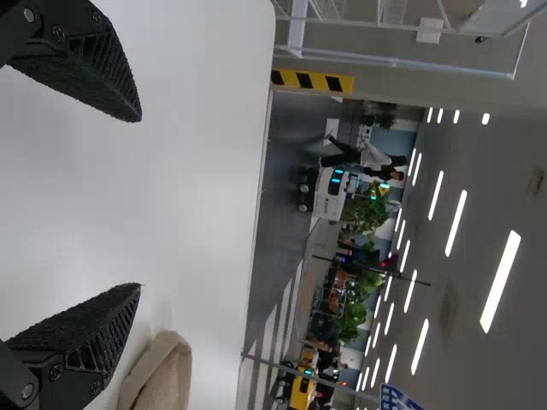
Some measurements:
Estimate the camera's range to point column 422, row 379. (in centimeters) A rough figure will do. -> 569 centimeters.
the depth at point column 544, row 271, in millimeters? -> 3047 millimeters.
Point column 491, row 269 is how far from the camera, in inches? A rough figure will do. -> 162 inches.
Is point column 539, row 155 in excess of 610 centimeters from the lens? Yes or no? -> No.
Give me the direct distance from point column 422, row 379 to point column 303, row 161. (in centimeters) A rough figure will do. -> 426 centimeters.
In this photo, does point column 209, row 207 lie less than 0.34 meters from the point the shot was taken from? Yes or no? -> No.
